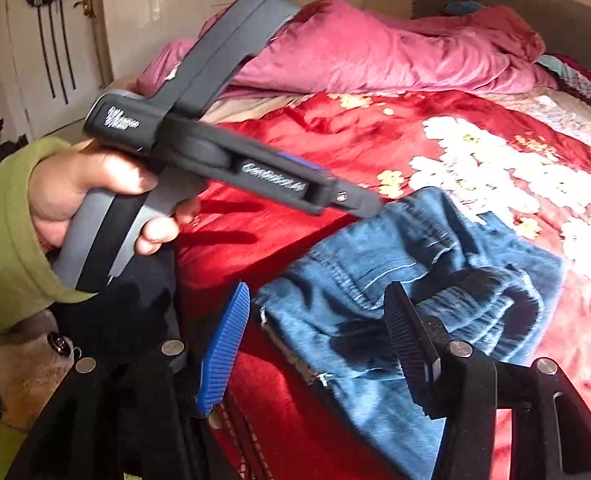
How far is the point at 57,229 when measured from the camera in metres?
0.14

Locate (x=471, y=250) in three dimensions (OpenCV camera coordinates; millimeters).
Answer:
(132, 10, 207)

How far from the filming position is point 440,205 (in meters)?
0.25

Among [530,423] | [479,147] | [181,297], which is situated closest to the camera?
[530,423]

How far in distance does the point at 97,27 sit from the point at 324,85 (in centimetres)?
248.3

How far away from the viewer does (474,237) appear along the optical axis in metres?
0.21

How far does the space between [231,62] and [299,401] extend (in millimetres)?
207

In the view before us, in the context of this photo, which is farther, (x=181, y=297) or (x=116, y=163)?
(x=181, y=297)

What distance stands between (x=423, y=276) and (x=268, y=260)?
135 millimetres

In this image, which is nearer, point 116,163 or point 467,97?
point 116,163

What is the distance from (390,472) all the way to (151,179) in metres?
0.21

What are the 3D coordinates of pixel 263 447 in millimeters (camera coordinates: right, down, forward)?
(-27, 158, 196)

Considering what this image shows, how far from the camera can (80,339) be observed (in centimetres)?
21.7

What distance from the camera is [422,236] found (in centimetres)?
23.1

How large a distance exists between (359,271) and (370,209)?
45 millimetres

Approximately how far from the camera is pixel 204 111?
0.13 meters

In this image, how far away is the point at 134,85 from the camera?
2.141 feet

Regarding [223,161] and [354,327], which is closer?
[223,161]

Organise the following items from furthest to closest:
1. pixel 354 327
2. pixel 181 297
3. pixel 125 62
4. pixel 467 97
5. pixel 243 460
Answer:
pixel 125 62 → pixel 467 97 → pixel 181 297 → pixel 243 460 → pixel 354 327

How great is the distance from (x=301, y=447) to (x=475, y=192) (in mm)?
320

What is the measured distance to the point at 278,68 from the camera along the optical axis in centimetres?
54.2

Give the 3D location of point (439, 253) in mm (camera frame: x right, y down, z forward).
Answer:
(105, 11, 209)

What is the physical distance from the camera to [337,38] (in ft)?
1.68
